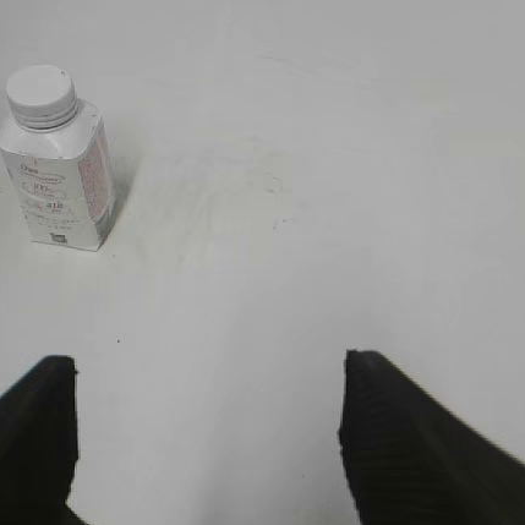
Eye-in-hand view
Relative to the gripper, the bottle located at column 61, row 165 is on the left.
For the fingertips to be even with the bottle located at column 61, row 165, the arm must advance 265 millimeters.
